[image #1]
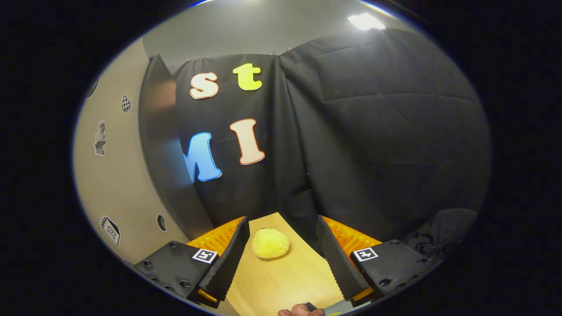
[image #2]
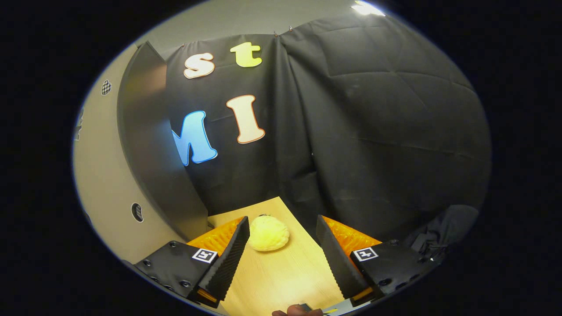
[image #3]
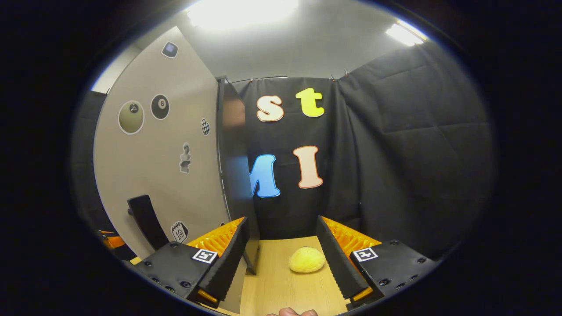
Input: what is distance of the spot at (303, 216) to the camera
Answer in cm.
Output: 87.8
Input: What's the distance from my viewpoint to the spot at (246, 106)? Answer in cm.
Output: 89.3
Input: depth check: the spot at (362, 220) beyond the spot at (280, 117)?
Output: no
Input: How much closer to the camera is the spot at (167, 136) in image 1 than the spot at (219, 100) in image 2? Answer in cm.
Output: 30.4
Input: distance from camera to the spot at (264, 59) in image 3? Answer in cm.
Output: 107.4
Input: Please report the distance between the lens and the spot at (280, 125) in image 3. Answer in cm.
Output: 91.9
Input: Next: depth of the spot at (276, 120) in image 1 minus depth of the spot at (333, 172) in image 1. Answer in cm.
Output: 13.0
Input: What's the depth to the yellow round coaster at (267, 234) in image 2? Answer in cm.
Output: 41.5
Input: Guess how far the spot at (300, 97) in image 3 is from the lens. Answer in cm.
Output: 96.2
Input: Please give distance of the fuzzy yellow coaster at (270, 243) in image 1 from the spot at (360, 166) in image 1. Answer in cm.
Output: 59.8
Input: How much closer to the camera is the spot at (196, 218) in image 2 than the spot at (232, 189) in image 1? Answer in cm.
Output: 40.1
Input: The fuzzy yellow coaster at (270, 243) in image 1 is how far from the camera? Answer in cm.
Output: 44.9
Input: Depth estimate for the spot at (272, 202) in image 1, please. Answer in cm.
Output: 94.8
